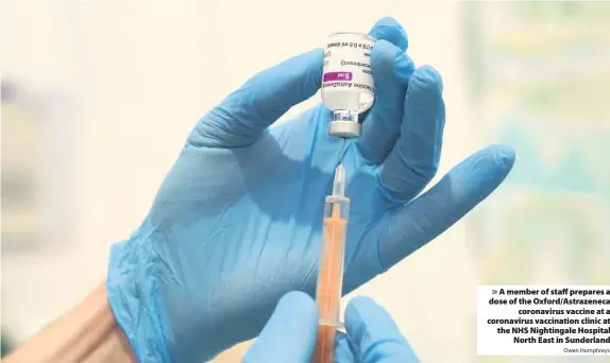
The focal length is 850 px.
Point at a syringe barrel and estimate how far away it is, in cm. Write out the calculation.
Position in the image: (332, 259)
Endpoints: (327, 324), (337, 195)
Size in pixels = sqrt((337 - 327)^2 + (324 - 195)^2) = 129 px
Real size ≈ 5.5 cm
Distance = focal length * real size / size in pixels = 850 * 5.5 / 129 = 36.2 cm
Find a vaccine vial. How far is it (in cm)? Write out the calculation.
Position in the image: (348, 82)
Endpoints: (345, 137), (350, 33)
Size in pixels = sqrt((350 - 345)^2 + (137 - 33)^2) = 104 px
Real size ≈ 4.6 cm
Distance = focal length * real size / size in pixels = 850 * 4.6 / 104 = 37.6 cm
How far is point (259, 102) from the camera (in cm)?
41.5
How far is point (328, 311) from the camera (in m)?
0.359
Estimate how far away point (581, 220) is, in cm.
53.8
